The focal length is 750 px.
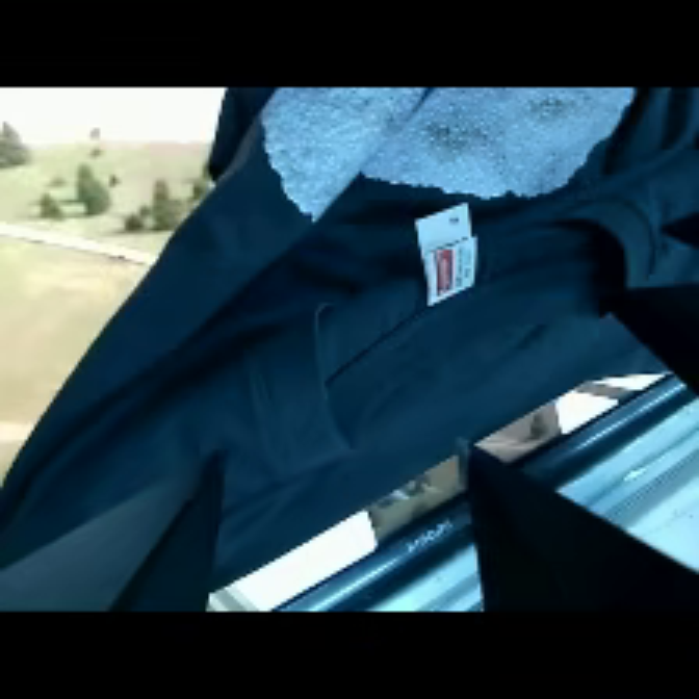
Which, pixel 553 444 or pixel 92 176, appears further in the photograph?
pixel 553 444

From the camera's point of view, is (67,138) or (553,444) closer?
(67,138)

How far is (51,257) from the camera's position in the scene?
0.833 feet

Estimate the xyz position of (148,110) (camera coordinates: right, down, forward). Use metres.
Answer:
(-0.063, -0.089, 0.265)

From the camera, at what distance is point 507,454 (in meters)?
0.382

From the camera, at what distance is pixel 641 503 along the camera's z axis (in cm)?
44.9

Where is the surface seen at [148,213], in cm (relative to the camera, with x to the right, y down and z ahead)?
(-6.4, -5.3, 26.9)

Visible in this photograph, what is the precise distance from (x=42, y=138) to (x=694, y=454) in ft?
1.368

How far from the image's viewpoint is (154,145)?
26.8 cm

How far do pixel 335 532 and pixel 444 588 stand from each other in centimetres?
7.8

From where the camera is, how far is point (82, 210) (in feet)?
0.845

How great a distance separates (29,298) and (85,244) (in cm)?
2.6

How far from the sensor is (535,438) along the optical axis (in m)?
0.394

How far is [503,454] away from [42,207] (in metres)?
0.247

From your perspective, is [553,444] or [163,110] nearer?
[163,110]

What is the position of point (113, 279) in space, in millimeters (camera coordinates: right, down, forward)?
(-75, -29, 266)

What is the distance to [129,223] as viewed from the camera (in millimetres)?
266

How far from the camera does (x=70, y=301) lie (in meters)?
0.259

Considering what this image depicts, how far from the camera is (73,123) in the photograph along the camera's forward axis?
0.253 metres

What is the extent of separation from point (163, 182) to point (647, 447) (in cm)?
33.0

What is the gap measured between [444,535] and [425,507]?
0.020 metres
